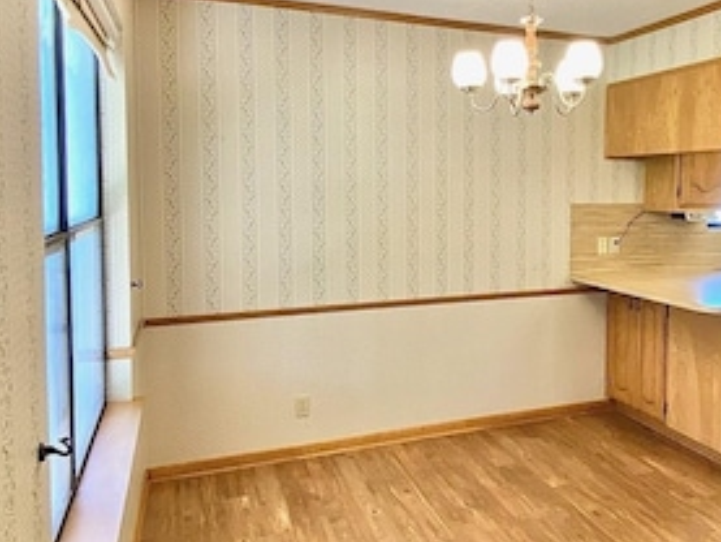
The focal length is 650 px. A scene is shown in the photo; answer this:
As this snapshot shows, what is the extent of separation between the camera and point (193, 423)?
351 cm

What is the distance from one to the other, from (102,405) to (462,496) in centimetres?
155

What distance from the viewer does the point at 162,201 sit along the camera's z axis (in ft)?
11.0

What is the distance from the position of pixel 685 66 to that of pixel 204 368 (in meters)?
2.96

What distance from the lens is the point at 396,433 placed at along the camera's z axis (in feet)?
12.4

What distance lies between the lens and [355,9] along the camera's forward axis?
3.41 meters

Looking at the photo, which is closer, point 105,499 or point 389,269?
point 105,499

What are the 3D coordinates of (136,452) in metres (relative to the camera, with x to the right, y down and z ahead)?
(-0.73, 0.61, 2.57)

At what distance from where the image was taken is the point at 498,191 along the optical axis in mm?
3783

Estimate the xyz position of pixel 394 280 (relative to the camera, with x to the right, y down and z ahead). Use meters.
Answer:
(0.23, 0.03, 3.69)

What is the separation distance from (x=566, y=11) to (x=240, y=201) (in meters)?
1.98

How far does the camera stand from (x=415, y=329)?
12.2ft

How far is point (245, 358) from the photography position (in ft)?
11.6

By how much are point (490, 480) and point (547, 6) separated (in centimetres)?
241

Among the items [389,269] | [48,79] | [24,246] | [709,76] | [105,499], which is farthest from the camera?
[389,269]

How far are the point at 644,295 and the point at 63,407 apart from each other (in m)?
2.67

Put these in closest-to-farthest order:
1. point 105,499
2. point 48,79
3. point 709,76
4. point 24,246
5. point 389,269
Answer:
point 24,246
point 48,79
point 105,499
point 709,76
point 389,269

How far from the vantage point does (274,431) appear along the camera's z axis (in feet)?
11.9

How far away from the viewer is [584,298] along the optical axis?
13.0 ft

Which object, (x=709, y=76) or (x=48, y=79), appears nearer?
(x=48, y=79)

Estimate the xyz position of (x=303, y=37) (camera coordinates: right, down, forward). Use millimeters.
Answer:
(-257, -1219, 3420)

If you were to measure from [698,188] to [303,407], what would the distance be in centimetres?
250

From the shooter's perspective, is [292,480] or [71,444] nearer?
[71,444]
